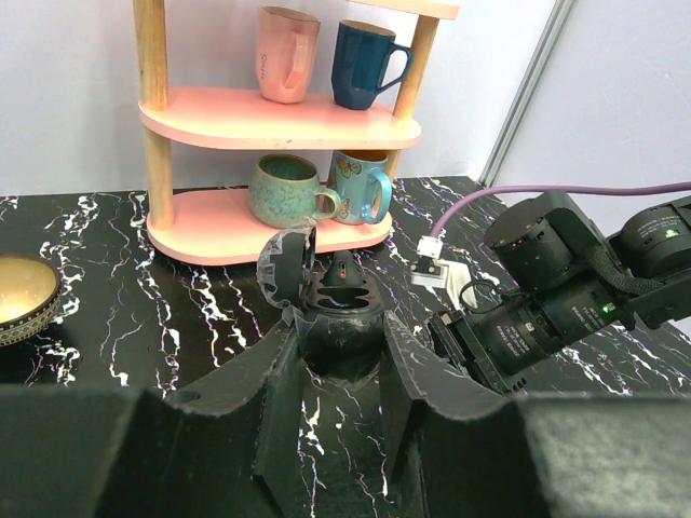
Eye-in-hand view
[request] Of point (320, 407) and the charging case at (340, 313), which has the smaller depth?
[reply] The charging case at (340, 313).
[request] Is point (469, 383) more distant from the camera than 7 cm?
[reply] Yep.
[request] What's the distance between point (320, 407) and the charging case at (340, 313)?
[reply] 35.8 cm.
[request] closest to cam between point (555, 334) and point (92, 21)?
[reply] Point (555, 334).
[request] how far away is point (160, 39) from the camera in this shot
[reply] 44.6 cm.
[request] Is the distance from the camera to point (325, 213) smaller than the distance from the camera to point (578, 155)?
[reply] Yep.
